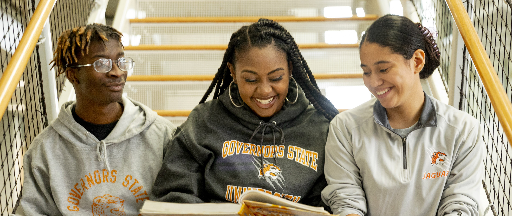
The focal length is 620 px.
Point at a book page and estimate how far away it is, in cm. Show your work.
Position in the image: (277, 200)
Endpoints: (240, 195), (328, 213)
Apparent span = √((328 − 240)² + (213 − 195)²) = 90 px
Actual span ≈ 18.2 cm
Distance from the camera = focal length × actual span ÷ apparent span = 620 × 18.2 ÷ 90 = 125.4 cm
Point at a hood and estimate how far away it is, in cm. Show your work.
Position in the image: (117, 134)
Endpoints: (59, 133), (155, 118)
Apparent span = √((155 − 59)² + (133 − 118)²) = 97 px
Actual span ≈ 25.5 cm
Distance from the camera = focal length × actual span ÷ apparent span = 620 × 25.5 ÷ 97 = 163.0 cm
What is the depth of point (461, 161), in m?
1.453
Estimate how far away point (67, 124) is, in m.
1.618
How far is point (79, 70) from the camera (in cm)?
160.0
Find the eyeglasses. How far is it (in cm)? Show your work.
Position in the image: (109, 63)
Endpoints: (66, 66), (134, 63)
Apparent span = √((134 − 66)² + (66 − 63)²) = 68 px
Actual span ≈ 17.5 cm
Distance from the camera = focal length × actual span ÷ apparent span = 620 × 17.5 ÷ 68 = 159.6 cm
